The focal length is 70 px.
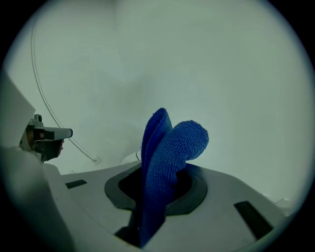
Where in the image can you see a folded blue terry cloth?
[170, 147]

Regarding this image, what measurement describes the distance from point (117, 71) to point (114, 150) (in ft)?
2.721

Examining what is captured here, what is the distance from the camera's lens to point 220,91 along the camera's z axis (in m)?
0.248

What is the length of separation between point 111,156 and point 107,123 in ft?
1.249

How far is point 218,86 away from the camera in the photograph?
0.814 feet

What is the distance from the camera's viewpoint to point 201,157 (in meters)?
0.404

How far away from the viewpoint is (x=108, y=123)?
2.189ft

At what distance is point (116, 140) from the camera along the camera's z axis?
756 mm

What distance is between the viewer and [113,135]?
72.4cm

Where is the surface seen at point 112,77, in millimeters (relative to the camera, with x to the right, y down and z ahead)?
(-436, -464, 588)

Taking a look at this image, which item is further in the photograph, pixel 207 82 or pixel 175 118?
pixel 175 118

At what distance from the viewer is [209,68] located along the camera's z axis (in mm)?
244

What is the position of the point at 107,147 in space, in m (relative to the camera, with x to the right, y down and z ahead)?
(-0.529, 0.244, 0.699)

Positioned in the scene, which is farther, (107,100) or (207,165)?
(107,100)

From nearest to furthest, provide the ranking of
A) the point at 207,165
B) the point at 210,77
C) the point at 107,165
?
the point at 210,77 → the point at 207,165 → the point at 107,165

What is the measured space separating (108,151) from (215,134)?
3.102 feet

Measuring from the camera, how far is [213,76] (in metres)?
0.246

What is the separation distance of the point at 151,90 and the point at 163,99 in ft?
0.379
